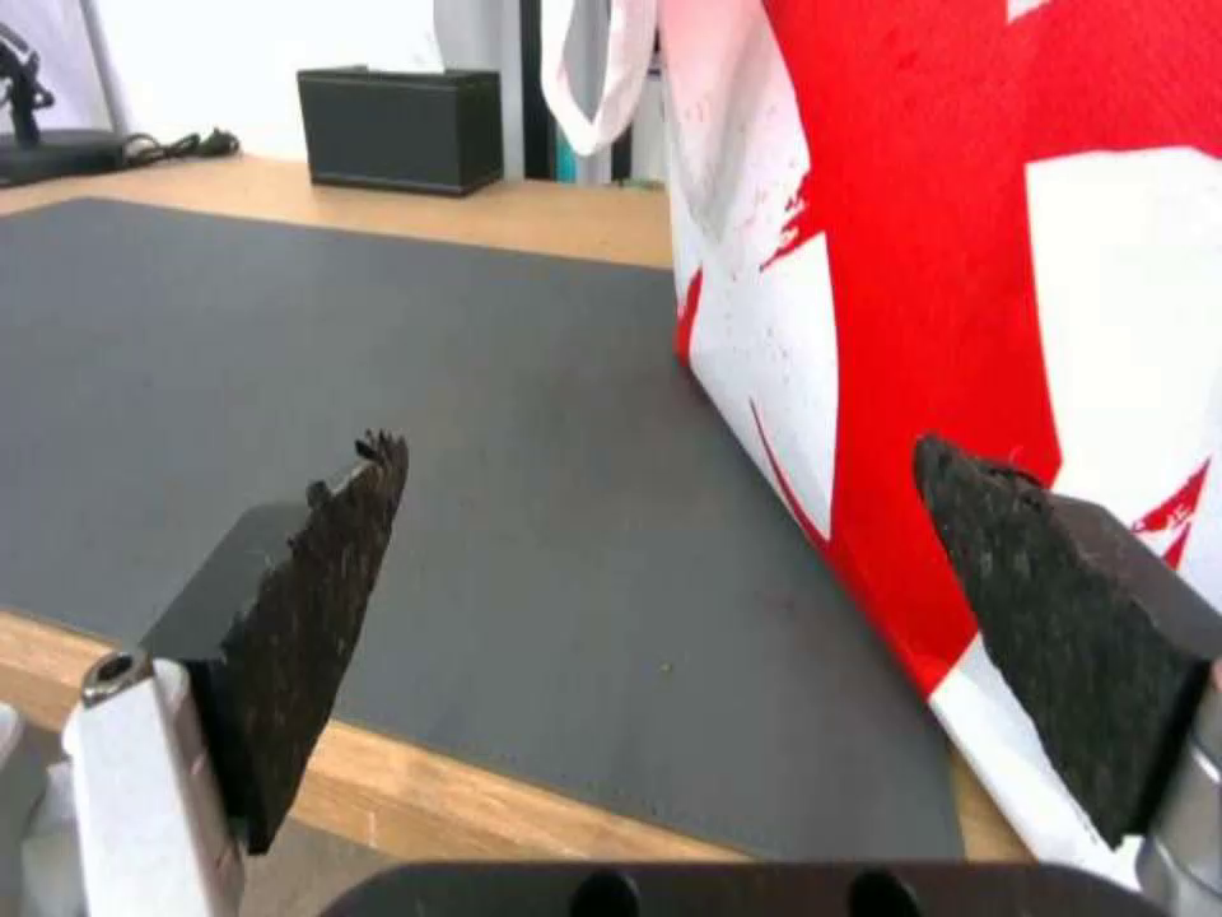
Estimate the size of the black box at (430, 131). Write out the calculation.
Real span ≈ 22.8 cm
Edge pixels: (304, 127), (500, 134)
Span in pixels = √((500 - 304)² + (134 - 127)²) = 196 px
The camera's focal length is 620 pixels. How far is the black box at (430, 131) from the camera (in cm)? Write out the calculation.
Depth = focal length × real span / span in pixels = 620 × 22.8 / 196 = 72.1 cm
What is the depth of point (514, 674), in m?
0.219
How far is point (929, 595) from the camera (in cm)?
18.6
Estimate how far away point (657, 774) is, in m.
0.192
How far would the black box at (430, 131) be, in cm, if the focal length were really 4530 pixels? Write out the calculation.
Depth = focal length × real span / span in pixels = 4530 × 22.8 / 196 = 527.0 cm
